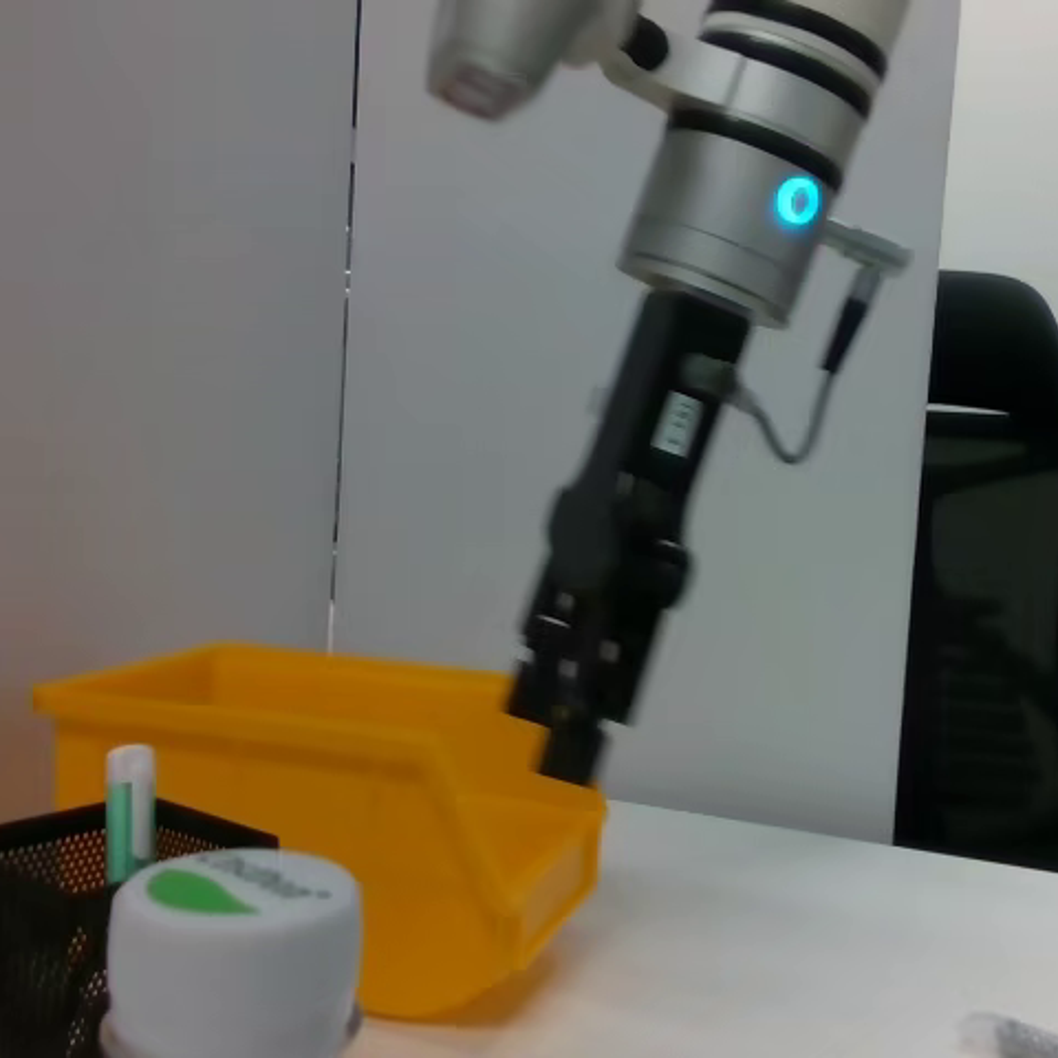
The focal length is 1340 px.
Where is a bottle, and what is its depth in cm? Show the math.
Position in the image: (232, 946)
Edges: (109, 954), (360, 954)
Apparent span = 360 − 109 = 251 px
Actual span ≈ 3.1 cm
Depth = focal length × actual span ÷ apparent span = 1340 × 3.1 ÷ 251 = 16.5 cm
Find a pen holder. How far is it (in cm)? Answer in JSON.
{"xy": [27, 893], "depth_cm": 37.2}
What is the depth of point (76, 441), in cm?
66.2
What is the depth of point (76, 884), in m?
0.439
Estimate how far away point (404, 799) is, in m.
0.521
